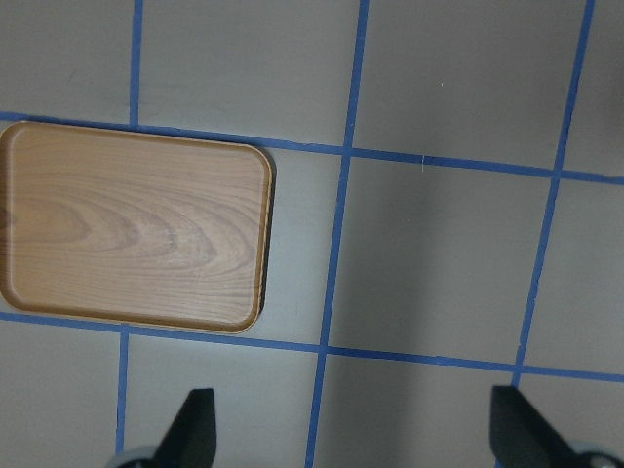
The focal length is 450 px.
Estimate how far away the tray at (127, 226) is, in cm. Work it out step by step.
Actual size ~ 22.4 cm
Edge pixels: (121, 321), (139, 134)
Size in pixels = sqrt((139 - 121)**2 + (321 - 134)**2) = 188 px
Distance from the camera = focal length * actual size / size in pixels = 450 * 22.4 / 188 = 53.6 cm
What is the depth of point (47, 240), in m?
0.527
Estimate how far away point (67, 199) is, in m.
0.520
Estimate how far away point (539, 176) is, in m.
0.517
